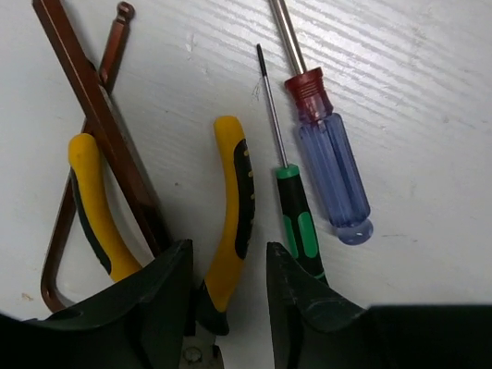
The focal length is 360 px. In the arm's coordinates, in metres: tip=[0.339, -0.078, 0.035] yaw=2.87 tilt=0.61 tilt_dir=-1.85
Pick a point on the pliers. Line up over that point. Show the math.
Pliers: pixel (202, 358)
Going straight down, the gripper lands at: (228, 245)
Error right in the image ~ -0.013 m
Error up in the image ~ -0.055 m
Image right, in the arm's axes = (cos(yaw), sin(yaw)) = (cos(2.87), sin(2.87)) = (-0.963, 0.268)
Image up, in the arm's axes = (-sin(yaw), cos(yaw)) = (-0.268, -0.963)
Move = error right * image right + error up * image up = -0.013 * (-0.963, 0.268) + (-0.055) * (-0.268, -0.963) = (0.027, 0.049) m
New position = tip + move = (0.339, -0.078) + (0.027, 0.049) = (0.366, -0.029) m
Length of the move = sqrt(0.027**2 + 0.049**2) = 0.056 m
Lined up to begin with (within 0.02 m)? 0.056 >= 0.02, so no
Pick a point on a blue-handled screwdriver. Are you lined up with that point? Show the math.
Blue-handled screwdriver: pixel (323, 135)
Going straight down, the gripper lands at: (228, 245)
Error right in the image ~ 0.038 m
Error up in the image ~ 0.046 m
Image right, in the arm's axes = (cos(yaw), sin(yaw)) = (cos(2.87), sin(2.87)) = (-0.963, 0.268)
Image up, in the arm's axes = (-sin(yaw), cos(yaw)) = (-0.268, -0.963)
Move = error right * image right + error up * image up = 0.038 * (-0.963, 0.268) + 0.046 * (-0.268, -0.963) = (-0.049, -0.034) m
New position = tip + move = (0.339, -0.078) + (-0.049, -0.034) = (0.290, -0.112) m
Length of the move = sqrt((-0.049)**2 + (-0.034)**2) = 0.060 m
Lined up (within 0.02 m)? 0.060 >= 0.02, so no
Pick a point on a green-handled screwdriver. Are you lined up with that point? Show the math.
Green-handled screwdriver: pixel (301, 238)
Going straight down, the gripper lands at: (228, 245)
Error right in the image ~ 0.031 m
Error up in the image ~ 0.003 m
Image right, in the arm's axes = (cos(yaw), sin(yaw)) = (cos(2.87), sin(2.87)) = (-0.963, 0.268)
Image up, in the arm's axes = (-sin(yaw), cos(yaw)) = (-0.268, -0.963)
Move = error right * image right + error up * image up = 0.031 * (-0.963, 0.268) + 0.003 * (-0.268, -0.963) = (-0.031, 0.005) m
New position = tip + move = (0.339, -0.078) + (-0.031, 0.005) = (0.308, -0.073) m
Length of the move = sqrt((-0.031)**2 + 0.005**2) = 0.031 m
Lined up (within 0.02 m)? 0.031 >= 0.02, so no
